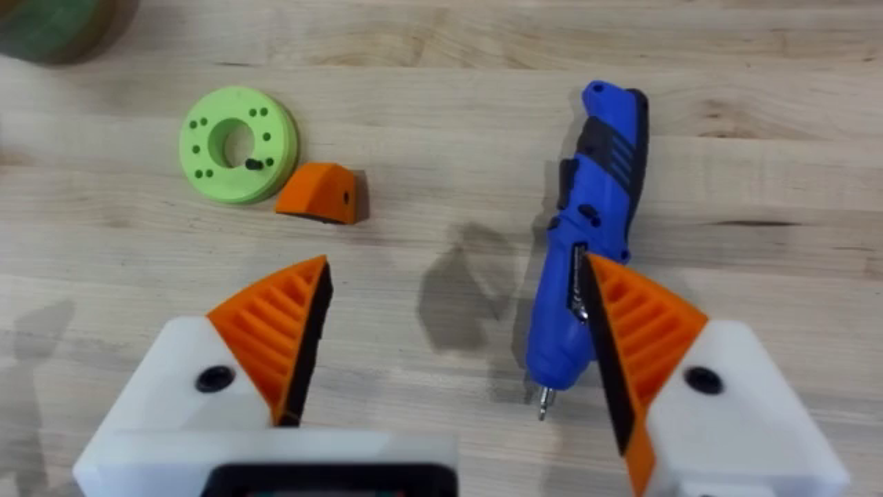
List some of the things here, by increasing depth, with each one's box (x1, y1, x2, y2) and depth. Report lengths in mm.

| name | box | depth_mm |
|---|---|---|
| orange plastic part | [275, 163, 357, 225] | 321 |
| blue electric screwdriver | [526, 80, 648, 420] | 321 |
| green plastic ring | [179, 87, 299, 204] | 382 |

